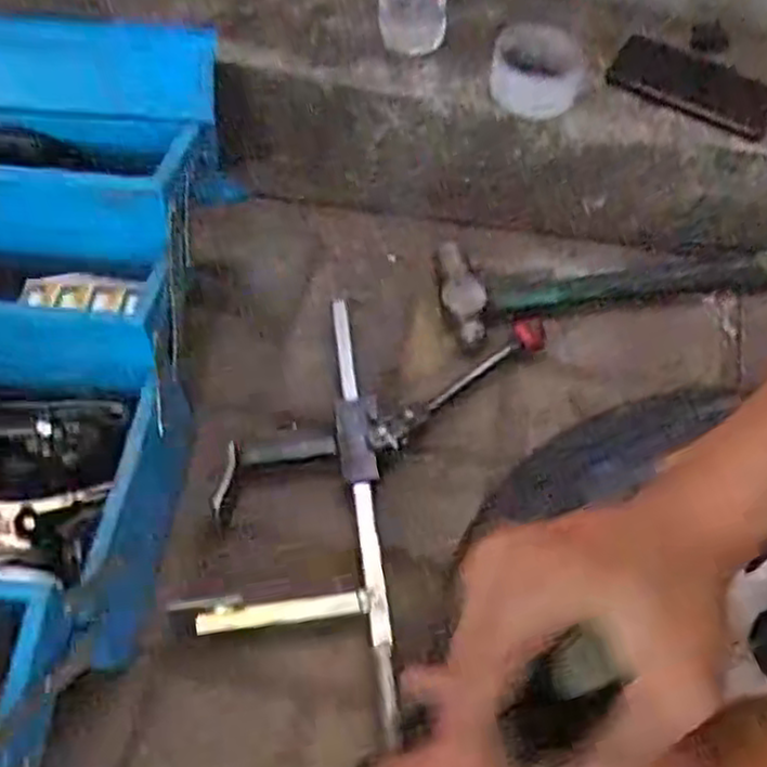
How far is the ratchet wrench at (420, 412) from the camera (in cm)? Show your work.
Opposite edges: (368, 437), (545, 333)
Physical span across the line of sight ≈ 18.4 cm
Span in pixels = √((545 - 368)² + (437 - 333)²) = 205 px
Focal length ≈ 790 px
Distance from the camera = focal length × physical span / span in pixels = 790 × 18.4 / 205 = 70.9 cm
